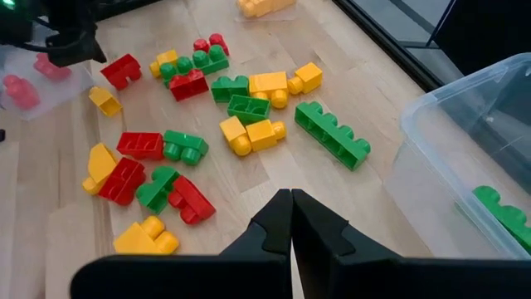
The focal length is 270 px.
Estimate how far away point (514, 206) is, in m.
0.340
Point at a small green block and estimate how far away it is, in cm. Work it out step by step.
Location: (153, 191)
Opposite edges: (145, 205), (172, 168)
Size in the image = sqrt((172 - 145)^2 + (205 - 168)^2) = 46 px
True size ≈ 6.0 cm
Depth = focal length * true size / size in the image = 270 * 6.0 / 46 = 35.2 cm
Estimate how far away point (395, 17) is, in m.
1.810
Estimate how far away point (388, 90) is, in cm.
45.5
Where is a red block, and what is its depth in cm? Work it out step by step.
Location: (187, 199)
Opposite edges: (172, 184), (203, 219)
Size in the image = sqrt((203 - 172)^2 + (219 - 184)^2) = 47 px
True size ≈ 6.6 cm
Depth = focal length * true size / size in the image = 270 * 6.6 / 47 = 37.9 cm
